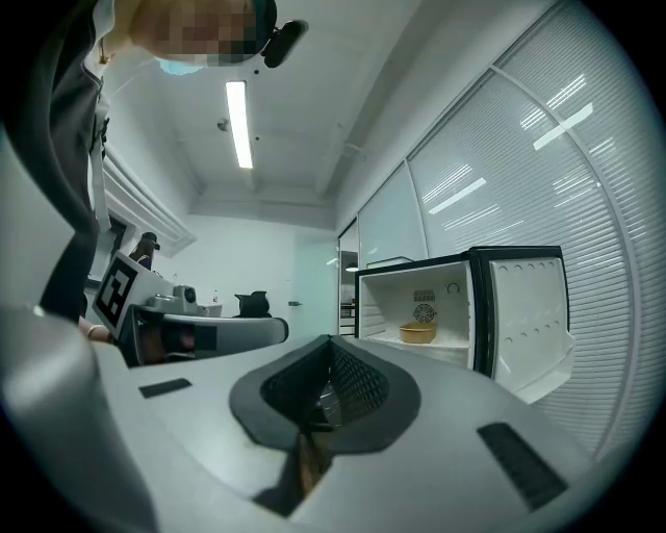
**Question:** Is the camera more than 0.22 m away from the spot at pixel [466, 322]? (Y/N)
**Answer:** Y.

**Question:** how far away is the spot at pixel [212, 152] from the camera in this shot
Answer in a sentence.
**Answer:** The image puts the spot at pixel [212, 152] at a depth of 2.02 m.

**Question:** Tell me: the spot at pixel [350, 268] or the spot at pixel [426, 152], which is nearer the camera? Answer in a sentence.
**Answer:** Looking at the spot at pixel [350, 268] and the spot at pixel [426, 152], what sits nearer the lens is the spot at pixel [426, 152].

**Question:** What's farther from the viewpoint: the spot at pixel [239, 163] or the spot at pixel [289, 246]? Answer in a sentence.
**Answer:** When the spot at pixel [239, 163] and the spot at pixel [289, 246] are compared by camera distance, the farther is the spot at pixel [289, 246].

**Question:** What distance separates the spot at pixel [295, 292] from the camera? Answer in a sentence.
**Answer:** The spot at pixel [295, 292] is at a depth of 2.66 m.

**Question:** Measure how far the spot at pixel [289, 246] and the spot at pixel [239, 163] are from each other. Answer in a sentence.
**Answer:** The distance from the spot at pixel [289, 246] to the spot at pixel [239, 163] is 1.58 m.

